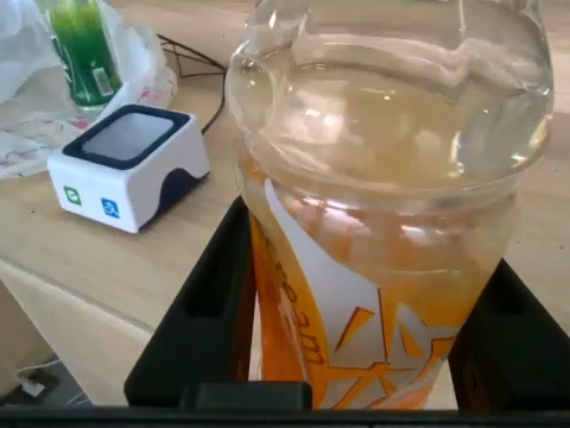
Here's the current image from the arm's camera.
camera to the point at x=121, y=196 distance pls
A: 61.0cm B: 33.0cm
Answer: B
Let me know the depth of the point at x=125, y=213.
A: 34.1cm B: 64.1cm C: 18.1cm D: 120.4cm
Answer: A
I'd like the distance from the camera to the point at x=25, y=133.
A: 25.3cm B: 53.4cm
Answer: B
